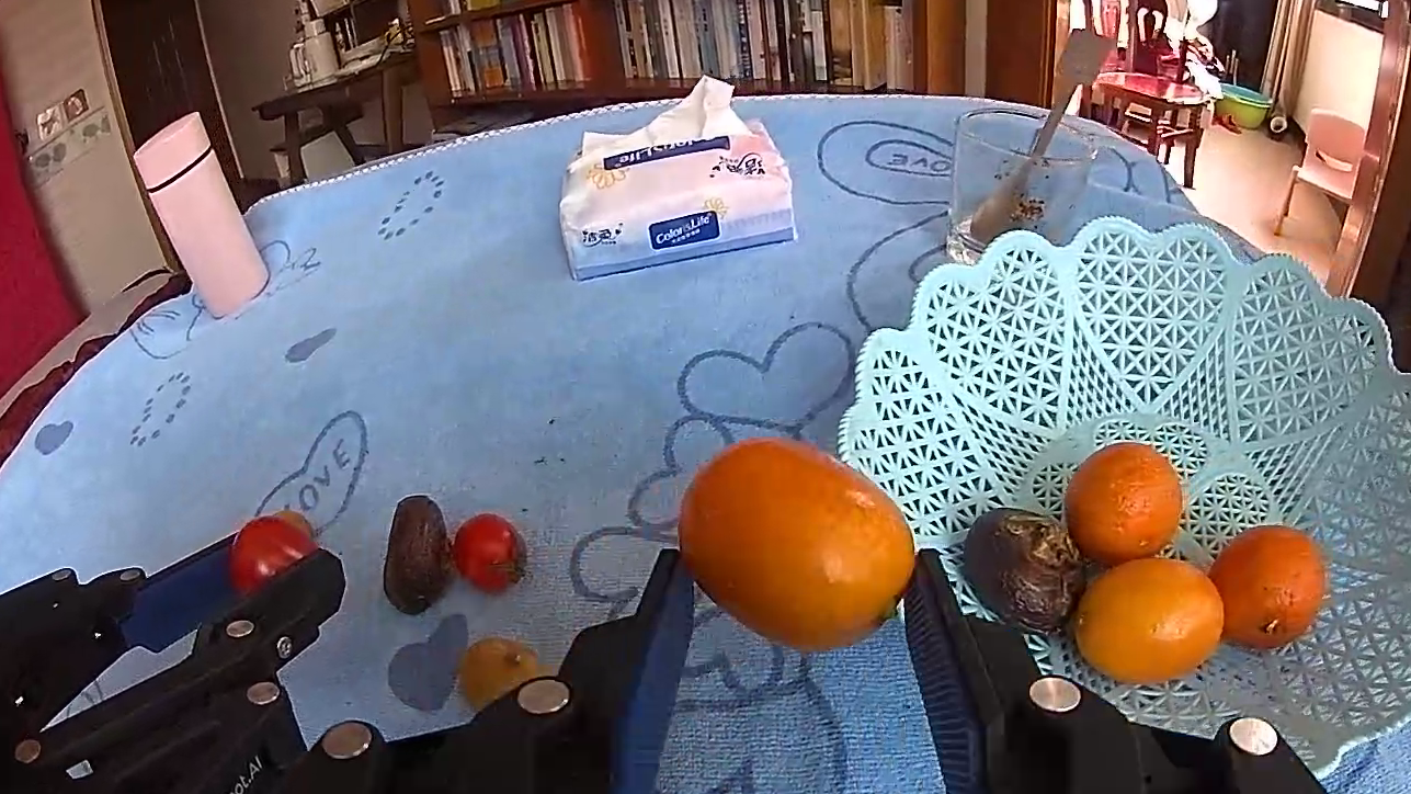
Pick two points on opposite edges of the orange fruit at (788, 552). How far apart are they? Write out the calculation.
Real size ≈ 3.1 cm
Endpoints: (748, 627), (838, 460)
Size in the image = √((838 − 748)² + (627 − 460)²) = 190 px
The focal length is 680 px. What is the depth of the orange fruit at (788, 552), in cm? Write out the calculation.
Depth = focal length × real size ÷ size in the image = 680 × 3.1 ÷ 190 = 11.1 cm
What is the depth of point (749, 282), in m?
0.34
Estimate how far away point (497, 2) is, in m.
1.54
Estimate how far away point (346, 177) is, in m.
0.48
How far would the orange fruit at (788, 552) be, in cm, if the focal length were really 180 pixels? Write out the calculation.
Depth = focal length × real size ÷ size in the image = 180 × 3.1 ÷ 190 = 2.9 cm
